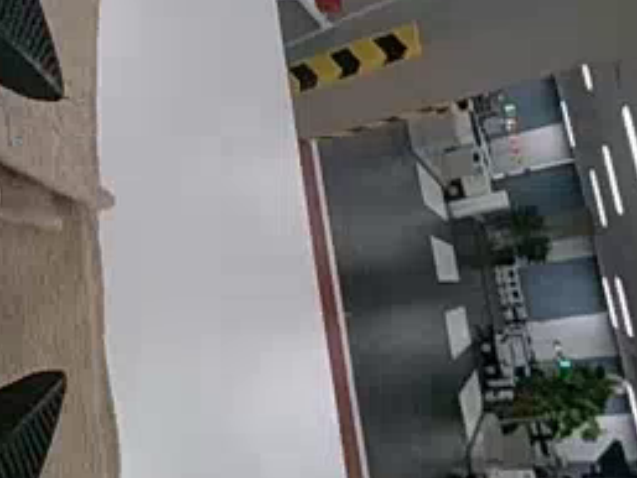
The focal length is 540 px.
Between the spot at pixel (573, 122) and the spot at pixel (449, 45), the greater distance from the camera belongs to the spot at pixel (573, 122).
As the crow flies, the spot at pixel (459, 320) to the spot at pixel (63, 147) is 7.62 meters.
The picture puts the spot at pixel (63, 147) at a depth of 0.27 meters.
